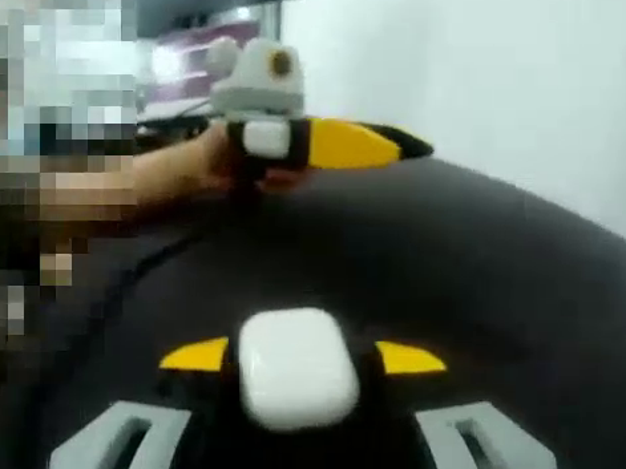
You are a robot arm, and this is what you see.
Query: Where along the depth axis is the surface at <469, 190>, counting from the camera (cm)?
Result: Close to 40.0cm.
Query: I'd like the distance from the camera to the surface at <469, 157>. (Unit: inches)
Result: 22.5in.
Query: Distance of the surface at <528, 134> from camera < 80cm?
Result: Yes
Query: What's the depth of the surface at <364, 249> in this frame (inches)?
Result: Estimated at 8.4in.
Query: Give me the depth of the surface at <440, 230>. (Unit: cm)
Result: About 25.3cm.
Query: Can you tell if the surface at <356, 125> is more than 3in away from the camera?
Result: Yes
